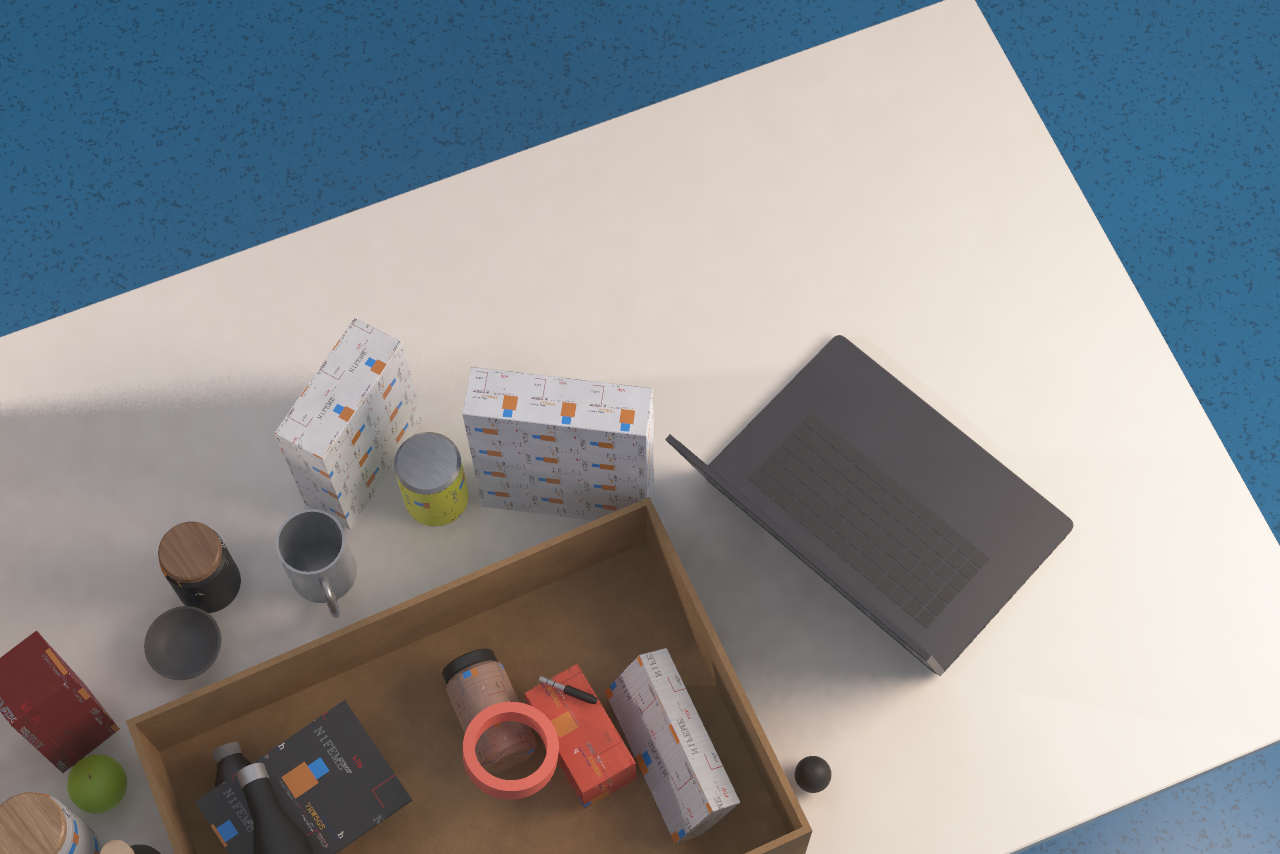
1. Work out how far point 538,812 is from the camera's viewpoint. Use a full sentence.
The distance from the camera to point 538,812 comes out to 2.3 m.
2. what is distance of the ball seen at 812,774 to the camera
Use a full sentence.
The distance from the camera to the ball seen at 812,774 comes out to 2.3 m.
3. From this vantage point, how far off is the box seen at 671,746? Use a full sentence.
The estimated depth of the box seen at 671,746 from the camera is 2.2 m.
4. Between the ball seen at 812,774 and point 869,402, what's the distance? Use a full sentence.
The ball seen at 812,774 and point 869,402 sit about 0.5 m from each other.
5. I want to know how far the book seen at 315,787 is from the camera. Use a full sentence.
As far as I can tell, the book seen at 315,787 is 2.2 m from the camera.
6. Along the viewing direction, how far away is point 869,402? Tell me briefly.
The camera is separated from point 869,402 by 2.5 m.
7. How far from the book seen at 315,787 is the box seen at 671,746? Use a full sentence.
Between the box seen at 671,746 and the book seen at 315,787, the distance is 0.4 m.
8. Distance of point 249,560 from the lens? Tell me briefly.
Point 249,560 is at a depth of 2.4 m.
